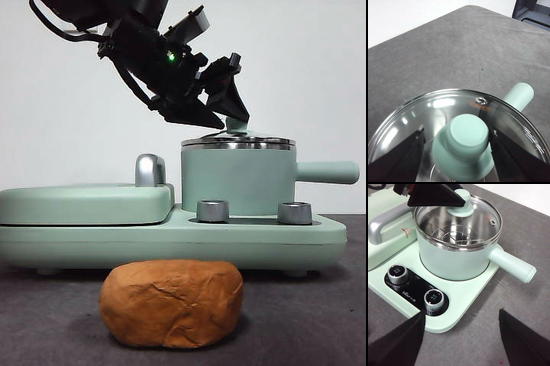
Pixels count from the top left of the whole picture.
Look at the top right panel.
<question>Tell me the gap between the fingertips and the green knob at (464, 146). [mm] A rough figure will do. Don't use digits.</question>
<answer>fifteen millimetres</answer>
